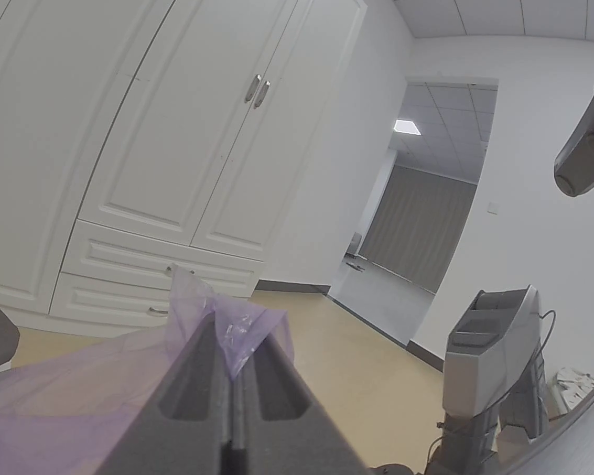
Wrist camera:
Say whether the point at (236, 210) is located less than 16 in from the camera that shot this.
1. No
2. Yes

1

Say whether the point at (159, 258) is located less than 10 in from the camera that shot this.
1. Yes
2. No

2

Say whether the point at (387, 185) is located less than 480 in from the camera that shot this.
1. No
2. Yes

2

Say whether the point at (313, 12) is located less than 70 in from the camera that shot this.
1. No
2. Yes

2

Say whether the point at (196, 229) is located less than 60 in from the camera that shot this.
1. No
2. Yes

2

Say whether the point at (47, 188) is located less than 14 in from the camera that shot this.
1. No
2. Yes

1

